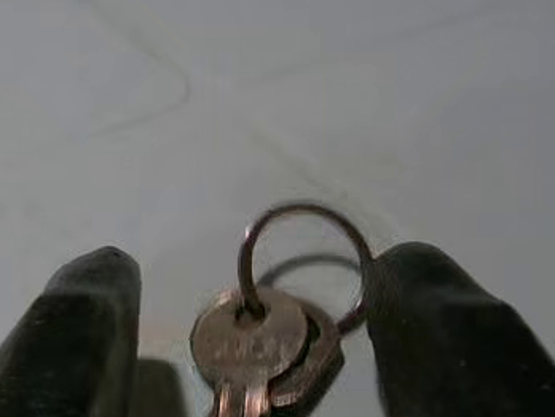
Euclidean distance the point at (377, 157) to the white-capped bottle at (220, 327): white-capped bottle not found
the point at (410, 158) distance to camera: 15.9 cm
